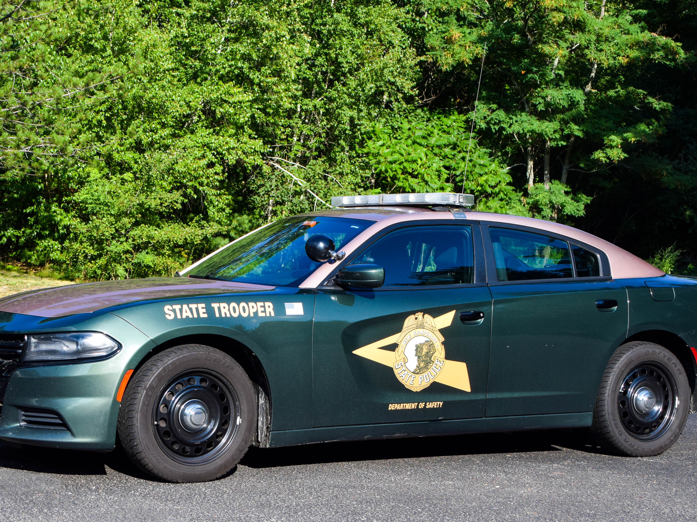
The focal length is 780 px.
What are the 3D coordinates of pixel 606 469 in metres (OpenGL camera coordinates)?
(1.65, -1.34, -5.09)

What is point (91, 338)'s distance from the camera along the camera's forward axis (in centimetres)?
398

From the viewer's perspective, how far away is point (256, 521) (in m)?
3.69

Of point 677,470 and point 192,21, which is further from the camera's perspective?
point 192,21

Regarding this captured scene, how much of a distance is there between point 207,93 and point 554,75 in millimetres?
11769

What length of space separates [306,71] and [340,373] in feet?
57.8

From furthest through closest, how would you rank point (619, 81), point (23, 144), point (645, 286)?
point (619, 81) > point (23, 144) > point (645, 286)

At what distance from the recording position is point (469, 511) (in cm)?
403

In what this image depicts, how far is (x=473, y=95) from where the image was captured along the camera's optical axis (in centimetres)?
2817

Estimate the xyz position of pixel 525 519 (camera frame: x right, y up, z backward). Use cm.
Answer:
(88, -129, -395)

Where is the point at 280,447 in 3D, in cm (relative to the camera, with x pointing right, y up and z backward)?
(-45, -123, -515)

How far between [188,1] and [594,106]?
13.5 m

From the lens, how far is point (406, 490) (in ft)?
14.3

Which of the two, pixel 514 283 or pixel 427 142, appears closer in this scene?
pixel 514 283

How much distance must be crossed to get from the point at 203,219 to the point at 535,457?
14.9 meters

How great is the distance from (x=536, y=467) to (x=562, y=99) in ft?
68.8

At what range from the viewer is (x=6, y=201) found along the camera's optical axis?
1842cm

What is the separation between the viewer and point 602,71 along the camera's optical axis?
27138 millimetres

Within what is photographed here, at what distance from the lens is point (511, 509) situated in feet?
13.5

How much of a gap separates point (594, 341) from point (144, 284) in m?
2.97

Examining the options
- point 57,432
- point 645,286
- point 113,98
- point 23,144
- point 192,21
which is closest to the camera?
point 57,432

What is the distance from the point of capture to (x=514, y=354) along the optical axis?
504cm

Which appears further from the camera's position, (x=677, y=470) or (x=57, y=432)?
(x=677, y=470)
